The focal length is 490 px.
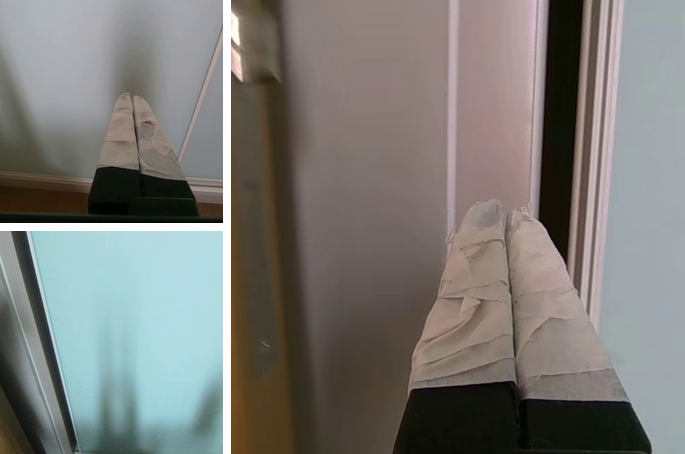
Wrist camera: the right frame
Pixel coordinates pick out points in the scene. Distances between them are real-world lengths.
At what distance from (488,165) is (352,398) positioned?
16.7 cm

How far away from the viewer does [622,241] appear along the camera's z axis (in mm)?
316

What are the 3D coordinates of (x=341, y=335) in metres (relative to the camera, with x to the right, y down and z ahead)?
(-0.071, 0.066, 0.296)

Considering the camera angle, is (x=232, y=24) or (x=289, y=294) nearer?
(x=232, y=24)

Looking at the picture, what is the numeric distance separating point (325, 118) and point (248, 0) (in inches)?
3.75

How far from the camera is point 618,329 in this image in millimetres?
325

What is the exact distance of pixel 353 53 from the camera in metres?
0.268

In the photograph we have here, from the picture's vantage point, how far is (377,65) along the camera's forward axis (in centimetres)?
26.9

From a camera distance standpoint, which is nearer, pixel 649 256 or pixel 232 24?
pixel 232 24

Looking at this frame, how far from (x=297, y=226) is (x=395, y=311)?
7.6cm

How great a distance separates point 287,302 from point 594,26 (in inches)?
9.78

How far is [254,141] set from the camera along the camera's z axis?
18.4 cm

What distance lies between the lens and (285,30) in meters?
0.268

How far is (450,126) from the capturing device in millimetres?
286

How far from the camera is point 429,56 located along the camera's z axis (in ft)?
0.877

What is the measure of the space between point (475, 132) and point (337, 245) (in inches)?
4.08

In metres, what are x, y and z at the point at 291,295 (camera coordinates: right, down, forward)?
(-0.100, 0.041, 0.293)

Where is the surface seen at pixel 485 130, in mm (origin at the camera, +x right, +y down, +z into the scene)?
(16, -56, 286)

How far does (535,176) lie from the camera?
29.0 centimetres

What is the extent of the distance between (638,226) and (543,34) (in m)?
0.132

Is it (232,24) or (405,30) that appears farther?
(405,30)
